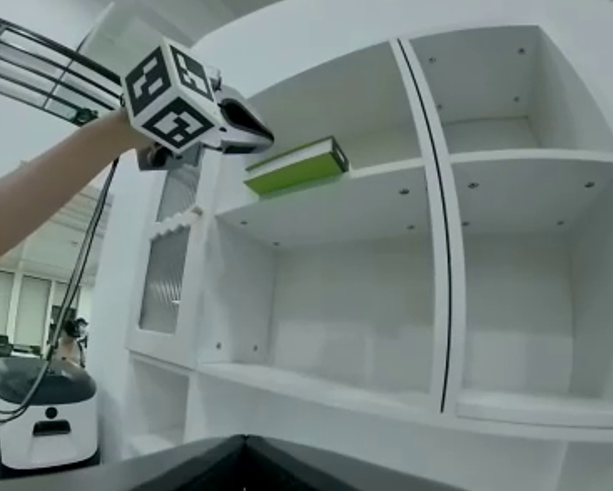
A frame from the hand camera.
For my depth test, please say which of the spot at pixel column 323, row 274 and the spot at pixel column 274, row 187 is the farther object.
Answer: The spot at pixel column 323, row 274
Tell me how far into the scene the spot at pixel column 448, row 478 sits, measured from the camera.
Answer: 35.0 centimetres
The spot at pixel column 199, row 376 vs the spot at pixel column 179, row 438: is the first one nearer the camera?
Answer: Yes
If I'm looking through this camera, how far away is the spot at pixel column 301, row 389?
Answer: 32.5 centimetres
